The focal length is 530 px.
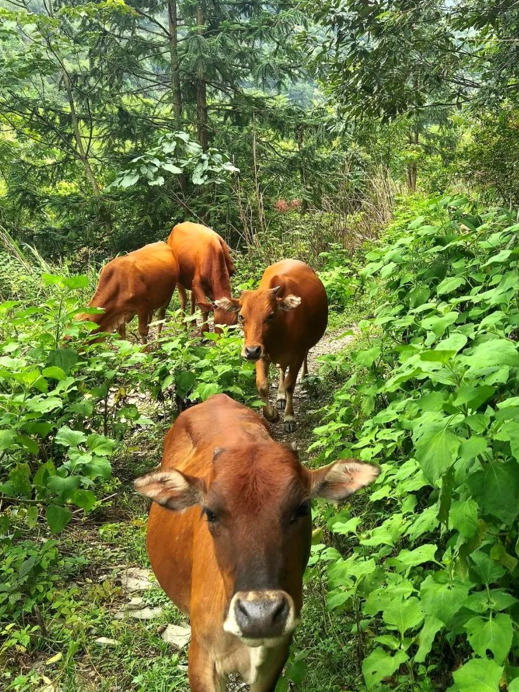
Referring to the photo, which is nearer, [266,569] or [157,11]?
[266,569]

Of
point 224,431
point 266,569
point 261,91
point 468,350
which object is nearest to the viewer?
point 266,569

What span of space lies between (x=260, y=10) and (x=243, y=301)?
11.2m

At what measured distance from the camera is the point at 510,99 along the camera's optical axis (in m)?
5.49

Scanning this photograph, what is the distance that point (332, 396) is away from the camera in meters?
5.97

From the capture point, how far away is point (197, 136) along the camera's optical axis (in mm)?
13577

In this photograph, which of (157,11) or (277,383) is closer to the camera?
(277,383)

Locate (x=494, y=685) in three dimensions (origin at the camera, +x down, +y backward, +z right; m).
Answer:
(1.02, -1.63, 0.71)

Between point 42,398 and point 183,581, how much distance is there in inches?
56.6

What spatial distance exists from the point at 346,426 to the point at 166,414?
2.47 metres

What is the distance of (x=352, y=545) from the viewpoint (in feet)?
11.2

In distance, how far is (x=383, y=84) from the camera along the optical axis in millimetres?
5016

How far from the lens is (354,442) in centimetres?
427

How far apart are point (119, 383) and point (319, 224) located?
23.5 ft

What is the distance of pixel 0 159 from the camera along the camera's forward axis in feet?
40.1

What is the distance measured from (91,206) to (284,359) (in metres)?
8.29

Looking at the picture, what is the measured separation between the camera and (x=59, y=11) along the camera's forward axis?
10.9 meters

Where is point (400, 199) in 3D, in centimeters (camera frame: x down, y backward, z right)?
(-268, -941, 258)

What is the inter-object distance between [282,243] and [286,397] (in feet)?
17.1

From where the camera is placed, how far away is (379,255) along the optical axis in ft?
15.6

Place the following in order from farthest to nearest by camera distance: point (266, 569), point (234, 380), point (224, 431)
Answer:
point (234, 380) → point (224, 431) → point (266, 569)

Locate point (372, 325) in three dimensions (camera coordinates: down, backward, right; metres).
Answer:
(-0.20, -5.00, 1.08)

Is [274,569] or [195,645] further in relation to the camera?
[195,645]
